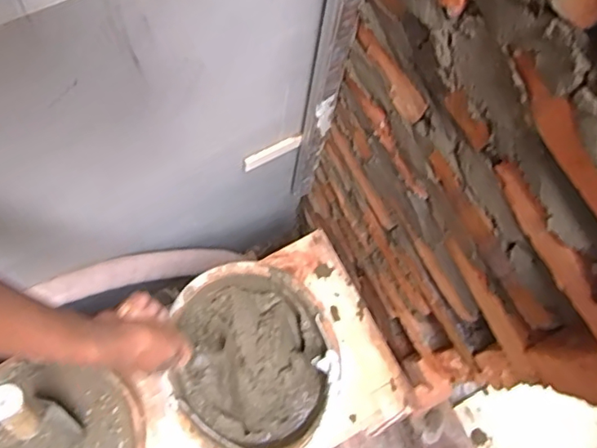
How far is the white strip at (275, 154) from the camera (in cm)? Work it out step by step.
Endpoints: (243, 167), (301, 138)
Physical size ≈ 10.7 cm
Size in pixels = √((301 - 243)² + (167 - 138)²) = 65 px
Focal length ≈ 520 px
Depth = focal length · physical size / size in pixels = 520 · 10.7 / 65 = 85.6 cm
